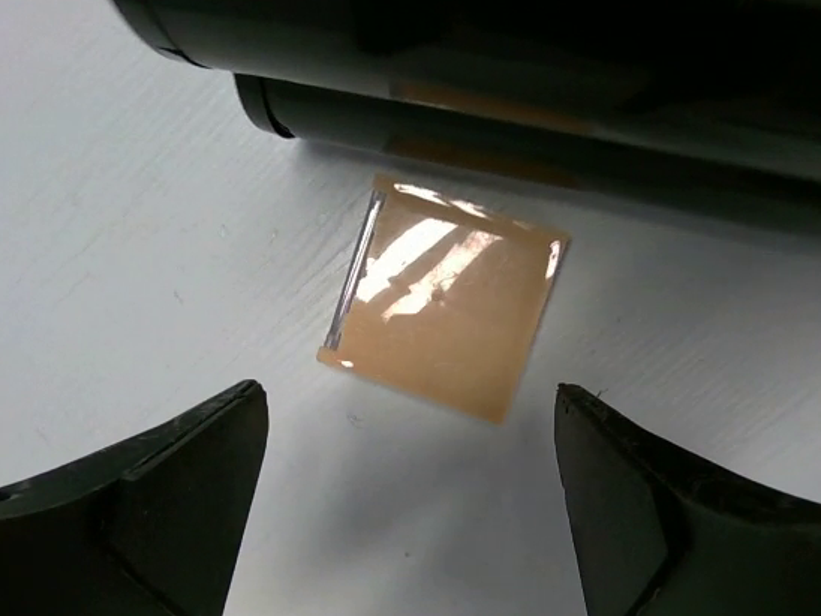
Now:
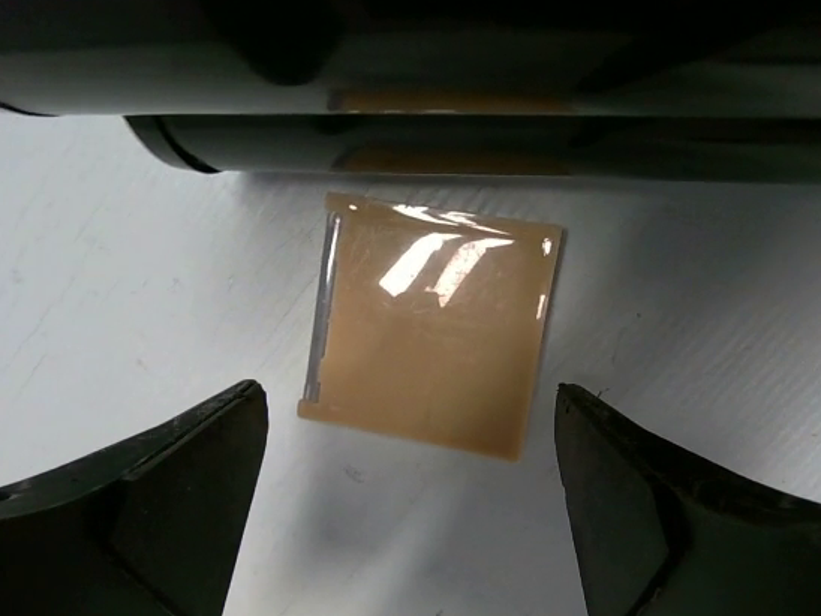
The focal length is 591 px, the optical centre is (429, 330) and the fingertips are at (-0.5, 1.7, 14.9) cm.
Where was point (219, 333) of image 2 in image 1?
[254, 279]
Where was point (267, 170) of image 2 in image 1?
[328, 142]
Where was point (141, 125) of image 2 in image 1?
[246, 85]
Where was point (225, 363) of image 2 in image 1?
[254, 307]
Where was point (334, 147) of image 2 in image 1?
[389, 132]
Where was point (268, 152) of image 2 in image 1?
[333, 126]
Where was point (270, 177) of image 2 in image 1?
[326, 150]
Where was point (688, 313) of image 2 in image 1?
[658, 324]
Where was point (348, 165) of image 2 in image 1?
[397, 150]
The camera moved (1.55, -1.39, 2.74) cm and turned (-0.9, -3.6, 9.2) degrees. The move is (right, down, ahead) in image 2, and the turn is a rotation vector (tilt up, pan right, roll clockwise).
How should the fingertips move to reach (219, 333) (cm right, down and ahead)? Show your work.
Match in image 1: (254, 279)
Lens distortion: small
Corrected for the turn = (254, 279) rotated by (0.9, 3.6, -9.2) degrees = (287, 296)
Shift in x = 287 - 219 = 68 px
Pixels from centre = 287 - 429 = -142 px
Depth = (focal length × move right - pixels from centre × move ahead) / shift = (591 × 1.55 - (-142) × 2.74) / 68 = (916.05 - (-389.08)) / 68 = 1305.13 / 68 = 19.2 cm
Right of the camera = (x - centre x) × depth / focal length = (219 - 429) × 19.2 / 591 = -6.8 cm
Down from the camera = (y - centre y) × depth / focal length = (333 - 330) × 19.2 / 591 = 0.1 cm
Offset = (right, down, depth) - fingertips = (-6.8, 0.1, 19.2) - (-0.5, 1.7, 14.9) = (-6.3, -1.6, 4.3) cm
Between the fingers? no
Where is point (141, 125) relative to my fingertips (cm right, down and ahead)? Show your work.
Match in image 1: (246, 85)
Lens distortion: small
Corrected for the turn = (246, 85) rotated by (0.9, 3.6, -9.2) degrees = (248, 108)
Shift in x = 248 - 141 = 107 px
Pixels from centre = 248 - 429 = -181 px
Depth = (focal length × move right - pixels from centre × move ahead) / shift = (591 × 1.55 - (-181) × 2.74) / 107 = (916.05 - (-495.94)) / 107 = 1411.99 / 107 = 13.2 cm
Right of the camera = (x - centre x) × depth / focal length = (141 - 429) × 13.2 / 591 = -6.4 cm
Down from the camera = (y - centre y) × depth / focal length = (125 - 330) × 13.2 / 591 = -4.6 cm
Offset = (right, down, depth) - fingertips = (-6.4, -4.6, 13.2) - (-0.5, 1.7, 14.9) = (-5.9, -6.3, -1.7) cm
Between the fingers? no
